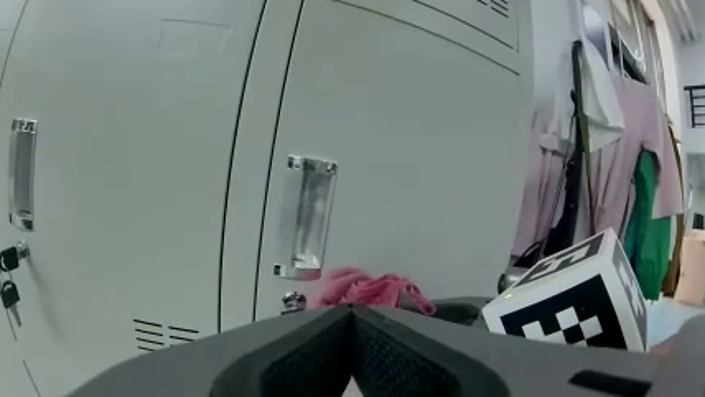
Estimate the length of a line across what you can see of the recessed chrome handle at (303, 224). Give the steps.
Actual span ≈ 10.7 cm
Opposite edges: (295, 278), (313, 158)
Apparent span = √((313 - 295)² + (278 - 158)²) = 121 px
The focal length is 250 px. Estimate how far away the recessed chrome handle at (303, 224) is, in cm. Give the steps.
Depth = focal length · actual span / apparent span = 250 · 10.7 / 121 = 22.1 cm
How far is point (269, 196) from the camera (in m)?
0.198
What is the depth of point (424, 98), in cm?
22.6
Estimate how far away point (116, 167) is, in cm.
16.3
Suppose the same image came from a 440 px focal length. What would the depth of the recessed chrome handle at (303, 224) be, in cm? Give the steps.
Depth = focal length · actual span / apparent span = 440 · 10.7 / 121 = 38.9 cm
